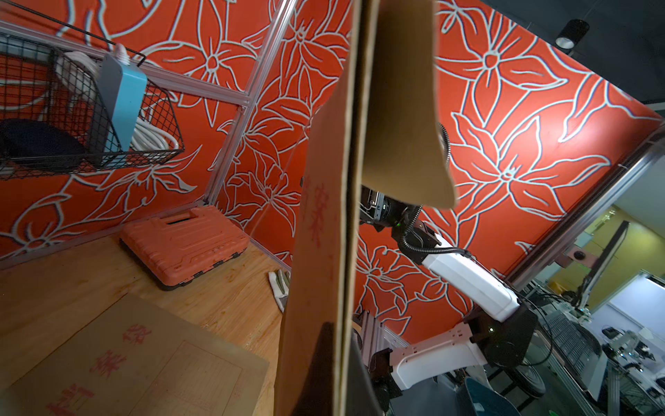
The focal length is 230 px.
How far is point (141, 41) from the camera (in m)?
0.443
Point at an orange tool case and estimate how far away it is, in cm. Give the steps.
Pixel: (181, 244)
Endpoints: (142, 261), (225, 217)
Size in the image = √((225 − 142)² + (261 − 217)²) = 94 px
Actual size ≈ 25.2 cm
Depth = focal length × actual size / size in the image = 230 × 25.2 / 94 = 61.7 cm
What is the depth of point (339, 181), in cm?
7.3
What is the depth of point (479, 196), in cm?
70.5
